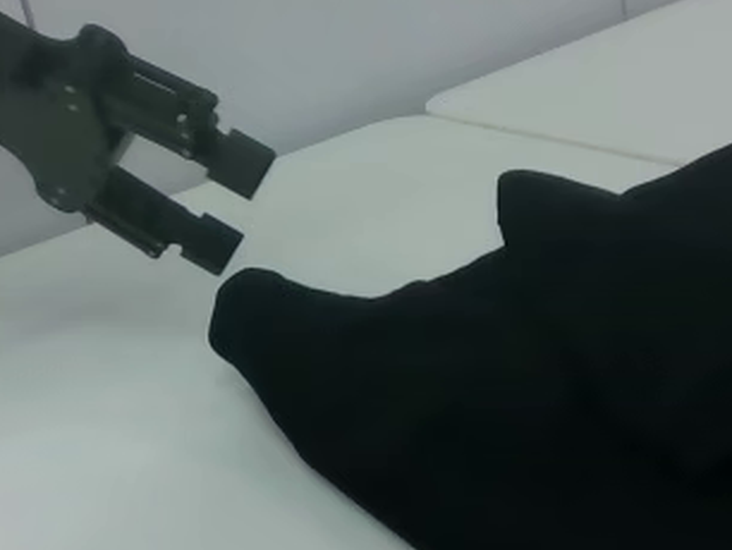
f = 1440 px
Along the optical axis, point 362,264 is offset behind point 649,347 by 15.5 centimetres.
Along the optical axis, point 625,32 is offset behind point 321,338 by 38.4 centimetres.
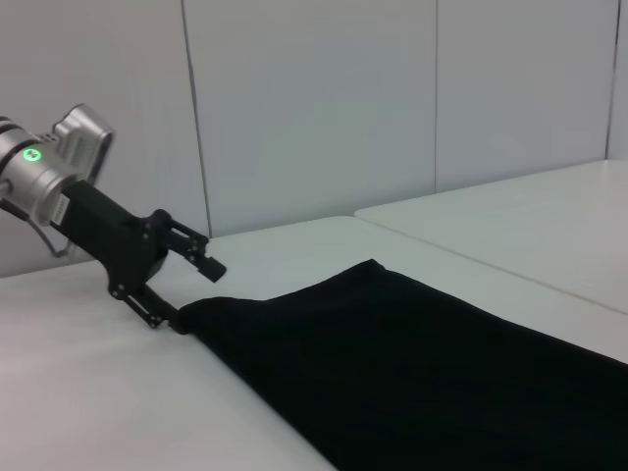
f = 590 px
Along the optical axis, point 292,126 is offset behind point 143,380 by 39.5 centimetres.
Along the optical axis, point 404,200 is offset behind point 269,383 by 53.5 centimetres.
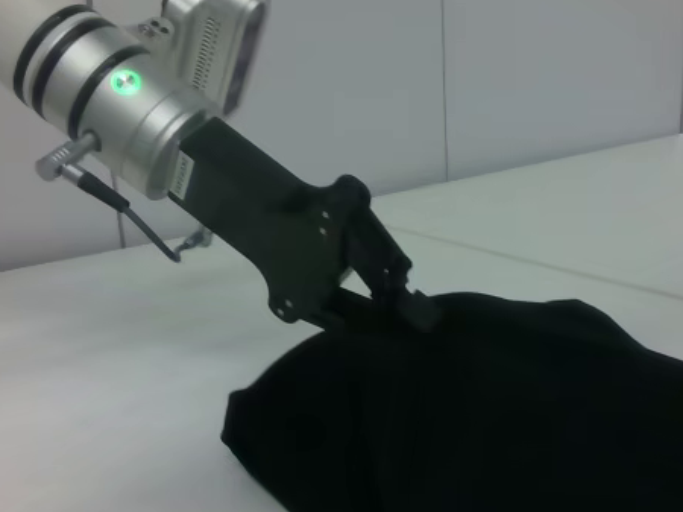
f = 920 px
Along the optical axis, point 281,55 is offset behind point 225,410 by 43.2 centimetres.
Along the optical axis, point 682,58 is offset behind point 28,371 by 65.5 centimetres.
